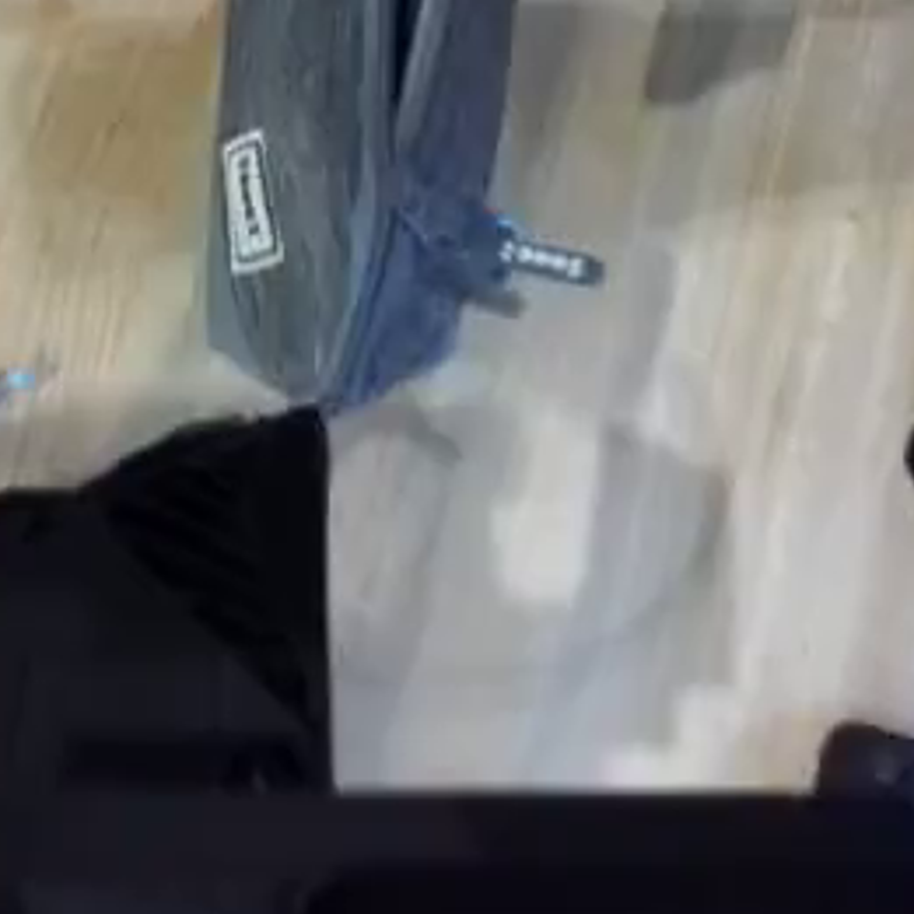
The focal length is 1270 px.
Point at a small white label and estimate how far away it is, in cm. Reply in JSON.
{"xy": [253, 239], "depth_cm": 34.8}
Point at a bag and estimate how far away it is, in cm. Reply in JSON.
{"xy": [362, 243], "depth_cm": 30.8}
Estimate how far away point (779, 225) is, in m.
0.412
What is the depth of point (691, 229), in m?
0.409
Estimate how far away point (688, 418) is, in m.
0.400
